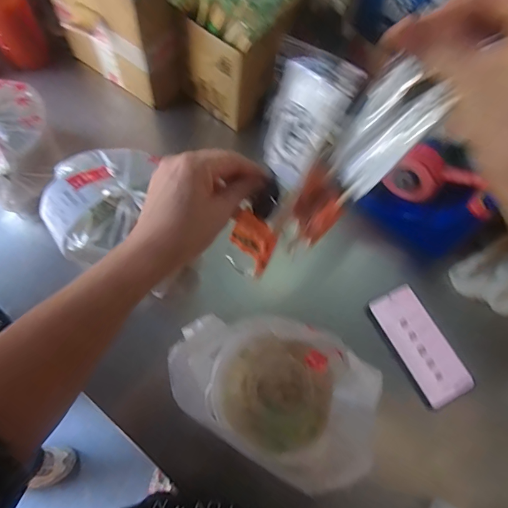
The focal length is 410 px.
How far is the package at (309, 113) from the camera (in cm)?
29.0
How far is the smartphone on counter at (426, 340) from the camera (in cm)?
55.5
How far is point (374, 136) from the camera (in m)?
0.28
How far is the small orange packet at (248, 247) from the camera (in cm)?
39.0
